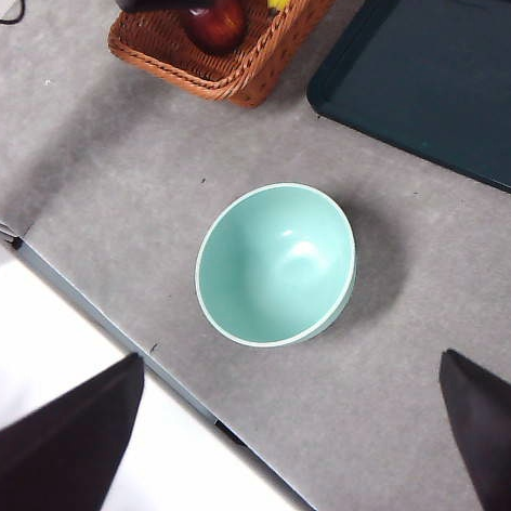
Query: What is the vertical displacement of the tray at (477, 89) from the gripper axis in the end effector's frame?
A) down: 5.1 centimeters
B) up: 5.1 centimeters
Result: B)
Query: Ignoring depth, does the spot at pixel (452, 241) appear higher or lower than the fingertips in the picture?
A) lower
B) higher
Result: B)
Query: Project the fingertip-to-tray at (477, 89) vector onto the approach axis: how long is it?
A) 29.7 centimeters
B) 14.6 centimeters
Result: A)
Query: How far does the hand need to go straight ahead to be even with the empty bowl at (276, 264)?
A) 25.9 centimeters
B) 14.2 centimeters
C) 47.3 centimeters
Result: A)
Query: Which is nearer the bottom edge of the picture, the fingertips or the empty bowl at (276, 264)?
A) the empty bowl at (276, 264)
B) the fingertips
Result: B)
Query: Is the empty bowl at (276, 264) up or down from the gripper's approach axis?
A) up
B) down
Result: B)
